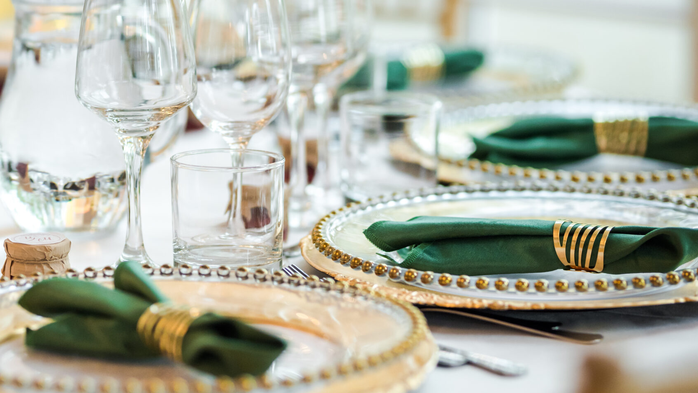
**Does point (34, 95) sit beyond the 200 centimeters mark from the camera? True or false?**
False.

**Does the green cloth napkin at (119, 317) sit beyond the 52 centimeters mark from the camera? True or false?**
True.

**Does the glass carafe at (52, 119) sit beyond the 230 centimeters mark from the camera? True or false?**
False.

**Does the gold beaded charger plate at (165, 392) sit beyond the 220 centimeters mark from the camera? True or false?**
False.

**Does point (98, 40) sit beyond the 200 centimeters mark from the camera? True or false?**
False.

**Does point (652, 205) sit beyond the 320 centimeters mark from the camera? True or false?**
False.

